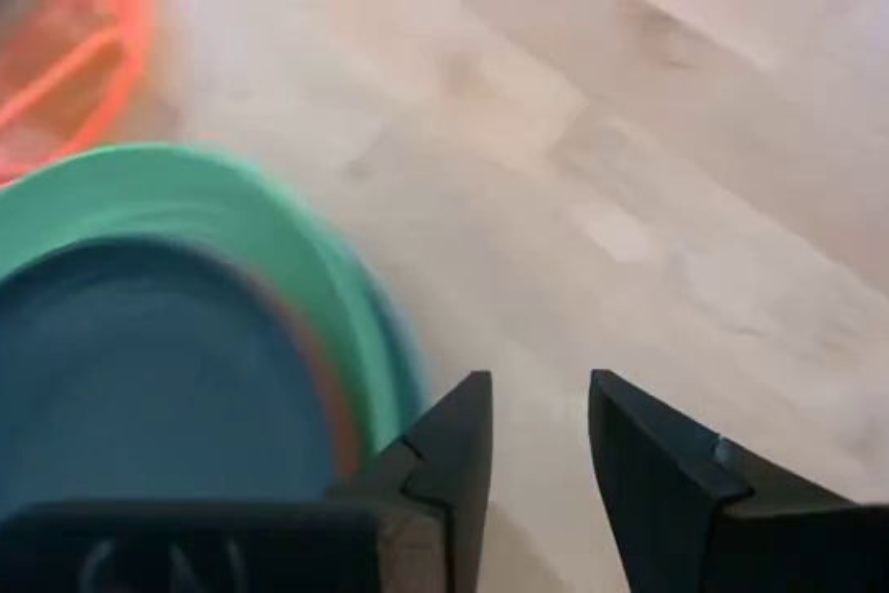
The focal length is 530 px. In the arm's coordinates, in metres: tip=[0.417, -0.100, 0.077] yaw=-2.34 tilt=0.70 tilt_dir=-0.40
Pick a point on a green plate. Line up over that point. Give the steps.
Green plate: at (178, 191)
Going straight down, the gripper lands at: (585, 418)
Gap right in the picture ≈ -0.144 m
Gap up in the picture ≈ 0.083 m
Picture right, in the arm's axes = (cos(yaw), sin(yaw)) = (cos(-2.34), sin(-2.34)) = (-0.696, -0.718)
Picture up, in the arm's axes = (-sin(yaw), cos(yaw)) = (0.718, -0.696)
Move = gap right × picture right + gap up × picture up = -0.144 × (-0.696, -0.718) + 0.083 × (0.718, -0.696) = (0.160, 0.046) m
New position = tip + move = (0.417, -0.100) + (0.160, 0.046) = (0.577, -0.054) m
Length of the move = √(0.160² + 0.046²) = 0.166 m
Lined up before moving (within 0.02 m)? 0.166 ≥ 0.02, so no
